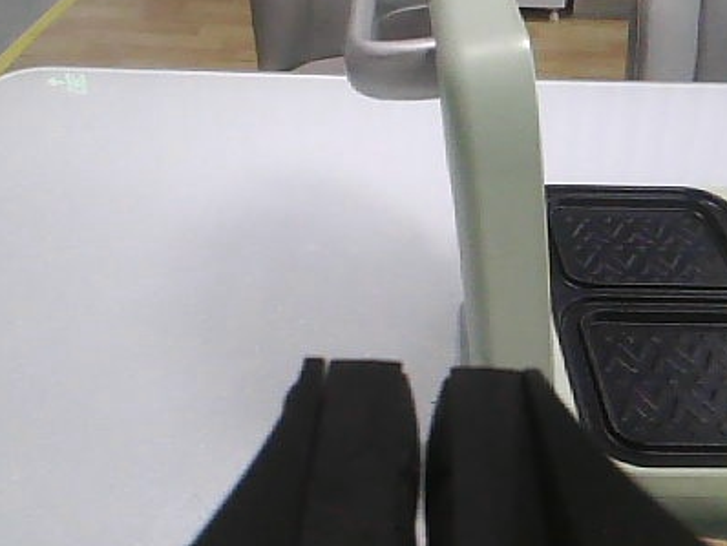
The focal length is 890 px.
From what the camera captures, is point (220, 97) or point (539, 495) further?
point (220, 97)

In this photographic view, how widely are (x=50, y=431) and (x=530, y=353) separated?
0.27 m

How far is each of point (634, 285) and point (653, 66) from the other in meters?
0.86

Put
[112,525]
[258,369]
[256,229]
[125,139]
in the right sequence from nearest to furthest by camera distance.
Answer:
1. [112,525]
2. [258,369]
3. [256,229]
4. [125,139]

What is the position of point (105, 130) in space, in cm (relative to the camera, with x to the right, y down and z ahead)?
(-21.8, -12.1, 77.5)

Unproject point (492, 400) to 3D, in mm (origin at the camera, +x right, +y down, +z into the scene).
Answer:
(15, 15, 107)

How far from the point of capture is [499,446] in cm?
9.9

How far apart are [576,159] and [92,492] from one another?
46.8cm

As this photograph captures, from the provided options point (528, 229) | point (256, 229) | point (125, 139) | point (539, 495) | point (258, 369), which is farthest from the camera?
point (125, 139)

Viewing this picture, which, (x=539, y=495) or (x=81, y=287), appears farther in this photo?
(x=81, y=287)

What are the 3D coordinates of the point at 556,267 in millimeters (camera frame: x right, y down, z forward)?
(111, -3, 511)

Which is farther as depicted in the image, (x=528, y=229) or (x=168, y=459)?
(x=168, y=459)

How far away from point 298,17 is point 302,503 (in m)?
1.62

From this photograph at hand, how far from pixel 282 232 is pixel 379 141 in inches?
6.46

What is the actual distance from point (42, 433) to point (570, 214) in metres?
0.33

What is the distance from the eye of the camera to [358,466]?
0.305 ft

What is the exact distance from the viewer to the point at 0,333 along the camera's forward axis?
0.55m

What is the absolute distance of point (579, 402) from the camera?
0.41 m

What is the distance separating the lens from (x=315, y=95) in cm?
84.6

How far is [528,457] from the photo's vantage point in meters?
0.10

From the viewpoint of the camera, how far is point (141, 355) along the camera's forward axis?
53.6 cm

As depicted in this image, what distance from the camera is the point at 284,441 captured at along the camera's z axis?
0.10m

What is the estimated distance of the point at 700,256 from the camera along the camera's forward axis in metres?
0.53
